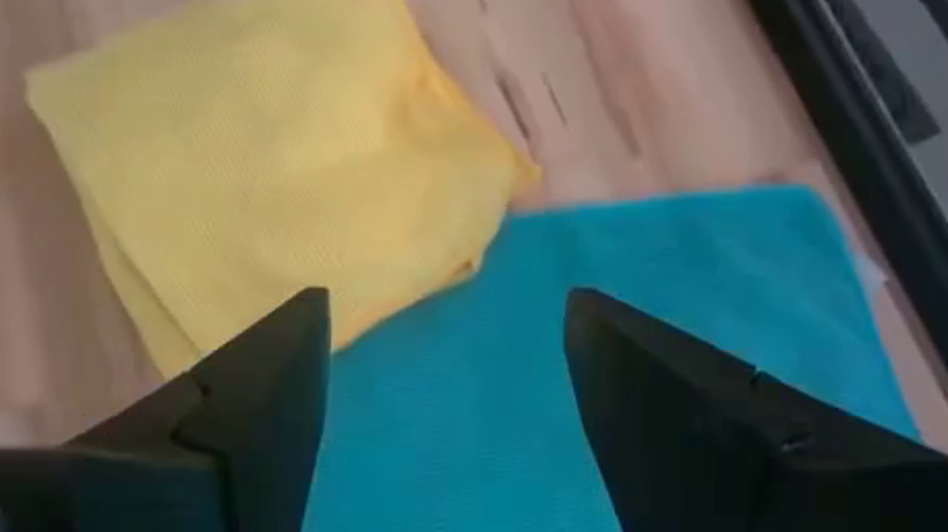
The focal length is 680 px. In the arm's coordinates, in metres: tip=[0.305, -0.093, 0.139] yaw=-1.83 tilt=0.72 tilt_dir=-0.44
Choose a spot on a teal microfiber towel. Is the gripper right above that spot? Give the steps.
Teal microfiber towel: at (458, 483)
Spot straight below the gripper: (349, 385)
Error right in the picture ~ 0.041 m
Error up in the picture ~ -0.034 m
Picture right, in the arm's axes = (cos(yaw), sin(yaw)) = (cos(-1.83), sin(-1.83)) = (-0.256, -0.967)
Picture up, in the arm's axes = (-sin(yaw), cos(yaw)) = (0.967, -0.256)
Move = error right * picture right + error up * picture up = 0.041 * (-0.256, -0.967) + (-0.034) * (0.967, -0.256) = (-0.043, -0.031) m
New position = tip + move = (0.305, -0.093) + (-0.043, -0.031) = (0.262, -0.124) m
Distance to move = sqrt((-0.043)**2 + (-0.031)**2) = 0.053 m
Lined up (within 0.02 m)? 0.053 >= 0.02, so no
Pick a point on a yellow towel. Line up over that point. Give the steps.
Yellow towel: at (288, 162)
Spot straight below the gripper: (349, 385)
Error right in the picture ~ -0.028 m
Error up in the picture ~ 0.089 m
Picture right, in the arm's axes = (cos(yaw), sin(yaw)) = (cos(-1.83), sin(-1.83)) = (-0.256, -0.967)
Picture up, in the arm's axes = (-sin(yaw), cos(yaw)) = (0.967, -0.256)
Move = error right * picture right + error up * picture up = -0.028 * (-0.256, -0.967) + 0.089 * (0.967, -0.256) = (0.093, 0.004) m
New position = tip + move = (0.305, -0.093) + (0.093, 0.004) = (0.398, -0.089) m
Distance to move = sqrt(0.093**2 + 0.004**2) = 0.093 m
Already lined up (within 0.02 m)? 0.093 >= 0.02, so no
